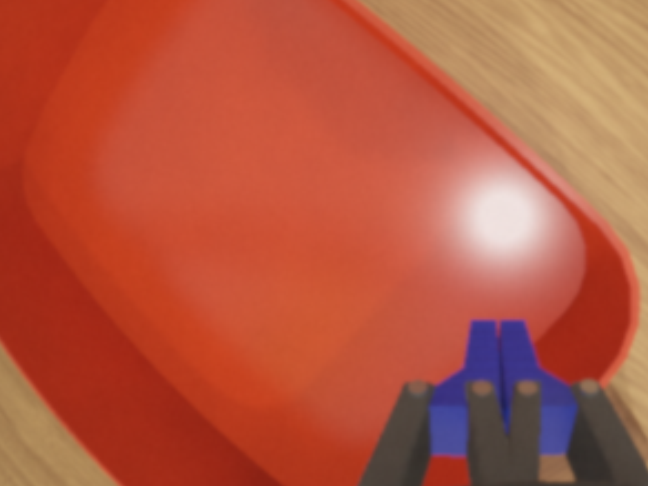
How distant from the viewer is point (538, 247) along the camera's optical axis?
0.200m

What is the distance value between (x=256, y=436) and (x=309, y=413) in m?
0.038

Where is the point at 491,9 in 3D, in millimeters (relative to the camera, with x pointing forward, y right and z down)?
(193, 68, -102)

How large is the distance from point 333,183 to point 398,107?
0.144ft

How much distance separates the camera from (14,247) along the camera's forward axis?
26.4cm

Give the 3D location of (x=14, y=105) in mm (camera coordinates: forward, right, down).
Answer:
(256, -188, -75)

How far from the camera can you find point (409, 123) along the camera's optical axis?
0.210 m

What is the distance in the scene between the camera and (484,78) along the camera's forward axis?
199 mm

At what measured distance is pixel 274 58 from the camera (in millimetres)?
226

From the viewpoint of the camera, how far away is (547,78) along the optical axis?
19.1 cm

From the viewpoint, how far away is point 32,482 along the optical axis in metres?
0.360

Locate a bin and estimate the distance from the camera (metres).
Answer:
(238, 211), 0.243 metres

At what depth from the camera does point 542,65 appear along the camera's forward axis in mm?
190
